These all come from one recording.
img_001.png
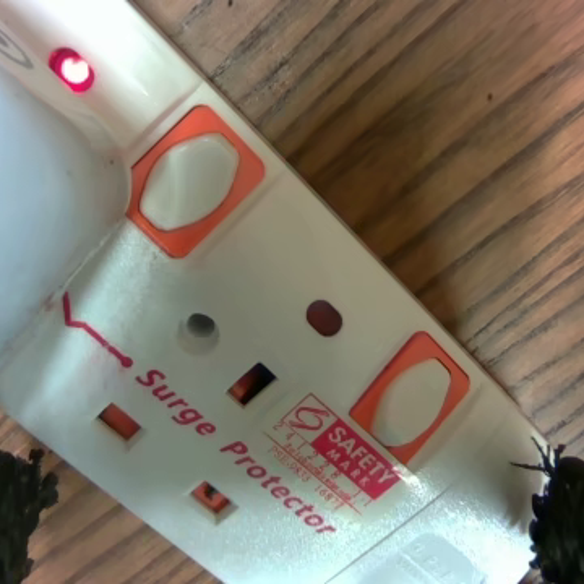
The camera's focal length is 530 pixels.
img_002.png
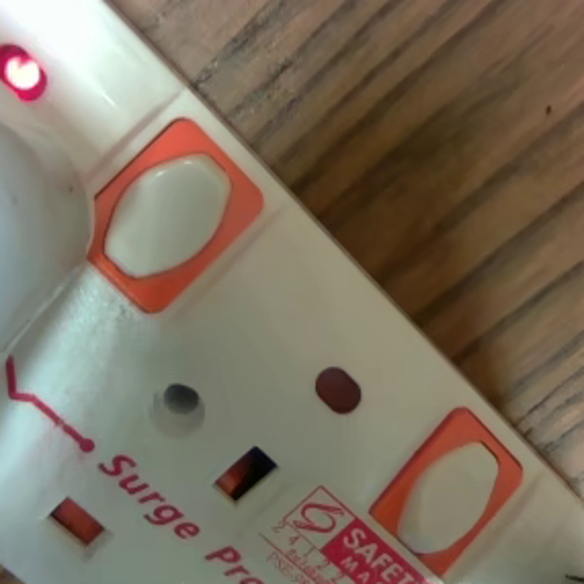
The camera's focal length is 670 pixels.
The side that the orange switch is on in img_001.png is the right.
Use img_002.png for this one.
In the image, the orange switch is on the right.
